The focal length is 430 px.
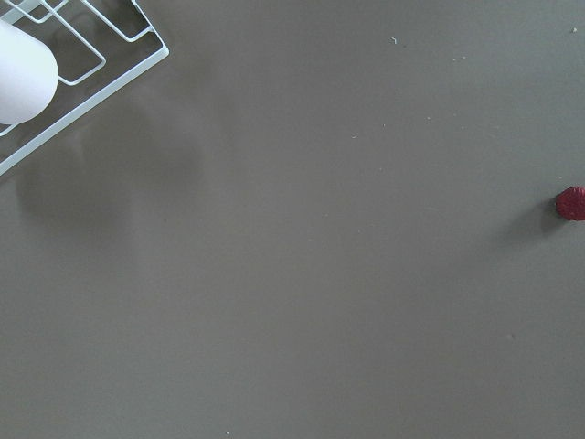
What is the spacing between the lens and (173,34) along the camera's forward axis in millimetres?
430

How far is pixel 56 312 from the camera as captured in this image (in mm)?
410

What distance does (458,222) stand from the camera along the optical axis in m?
0.401

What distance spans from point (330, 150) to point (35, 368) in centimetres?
35.3

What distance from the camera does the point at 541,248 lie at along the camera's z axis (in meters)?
0.396

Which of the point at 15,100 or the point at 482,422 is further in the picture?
the point at 482,422

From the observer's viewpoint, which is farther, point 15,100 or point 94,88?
point 94,88

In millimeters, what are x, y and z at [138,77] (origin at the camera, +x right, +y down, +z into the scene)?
(-155, -145, 427)

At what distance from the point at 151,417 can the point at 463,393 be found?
0.952 feet

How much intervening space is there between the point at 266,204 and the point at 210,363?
0.522 feet

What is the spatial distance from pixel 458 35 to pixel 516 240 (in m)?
0.208

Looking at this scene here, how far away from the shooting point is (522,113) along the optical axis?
1.337ft

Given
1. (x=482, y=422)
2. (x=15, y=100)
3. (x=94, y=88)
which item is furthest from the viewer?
(x=94, y=88)

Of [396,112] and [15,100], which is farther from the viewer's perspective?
[396,112]

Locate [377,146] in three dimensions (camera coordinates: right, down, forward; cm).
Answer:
(8.1, -7.3, 41.1)

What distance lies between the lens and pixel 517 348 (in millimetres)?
389

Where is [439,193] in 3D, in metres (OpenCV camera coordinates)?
(0.139, -0.027, 0.404)

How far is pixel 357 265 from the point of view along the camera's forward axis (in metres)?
0.402

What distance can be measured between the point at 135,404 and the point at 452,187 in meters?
0.363

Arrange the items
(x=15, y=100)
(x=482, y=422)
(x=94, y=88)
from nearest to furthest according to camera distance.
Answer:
(x=15, y=100)
(x=482, y=422)
(x=94, y=88)

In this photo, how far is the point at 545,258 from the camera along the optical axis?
39.5cm

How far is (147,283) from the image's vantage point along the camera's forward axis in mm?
409

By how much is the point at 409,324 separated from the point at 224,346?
0.175 meters
